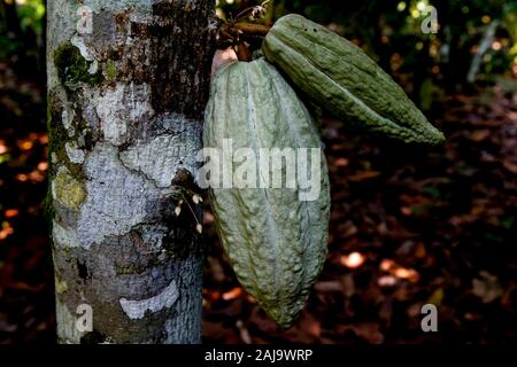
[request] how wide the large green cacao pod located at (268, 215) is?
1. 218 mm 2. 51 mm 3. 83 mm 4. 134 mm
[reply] 3
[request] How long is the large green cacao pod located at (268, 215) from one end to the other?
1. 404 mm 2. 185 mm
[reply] 2
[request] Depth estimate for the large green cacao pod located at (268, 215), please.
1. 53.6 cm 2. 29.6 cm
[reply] 1
